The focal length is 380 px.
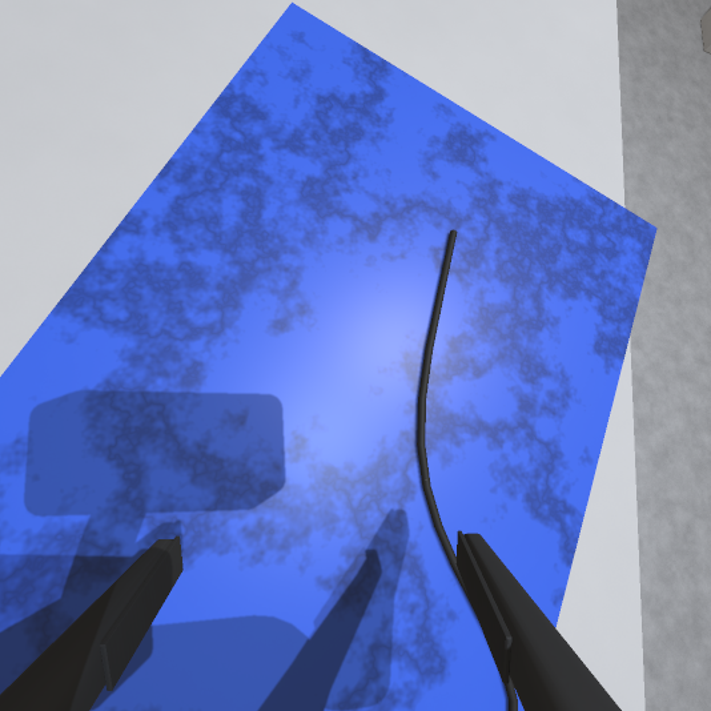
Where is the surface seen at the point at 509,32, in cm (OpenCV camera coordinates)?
(9.2, -19.4, 23.4)

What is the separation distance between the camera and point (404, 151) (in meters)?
0.196

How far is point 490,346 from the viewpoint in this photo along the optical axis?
182mm

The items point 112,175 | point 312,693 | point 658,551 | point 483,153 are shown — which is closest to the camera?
point 312,693

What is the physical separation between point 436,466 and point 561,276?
0.396ft

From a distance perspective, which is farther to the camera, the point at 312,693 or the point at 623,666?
the point at 623,666

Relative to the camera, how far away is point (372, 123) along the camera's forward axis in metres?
0.195

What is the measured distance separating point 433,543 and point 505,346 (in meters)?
0.095

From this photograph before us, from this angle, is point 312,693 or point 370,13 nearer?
point 312,693

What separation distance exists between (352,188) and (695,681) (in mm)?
1568

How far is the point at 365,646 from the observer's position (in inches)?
5.57

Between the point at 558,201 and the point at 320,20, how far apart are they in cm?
15.9

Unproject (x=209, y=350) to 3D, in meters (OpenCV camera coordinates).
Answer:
(-0.058, -0.002, 0.152)

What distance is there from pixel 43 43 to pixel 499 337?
0.791 ft

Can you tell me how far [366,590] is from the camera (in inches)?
5.74

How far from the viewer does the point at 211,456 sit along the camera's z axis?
14.4 centimetres

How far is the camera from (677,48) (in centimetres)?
163.5

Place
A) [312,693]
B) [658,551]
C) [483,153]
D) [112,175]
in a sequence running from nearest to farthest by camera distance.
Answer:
[312,693]
[112,175]
[483,153]
[658,551]

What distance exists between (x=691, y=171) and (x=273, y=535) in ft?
6.645

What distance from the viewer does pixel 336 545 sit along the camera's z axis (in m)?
0.147

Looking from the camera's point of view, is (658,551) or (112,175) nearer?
(112,175)

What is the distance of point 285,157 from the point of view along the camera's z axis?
17.9cm

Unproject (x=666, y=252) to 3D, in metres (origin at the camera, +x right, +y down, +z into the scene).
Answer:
(1.085, -0.359, 1.359)
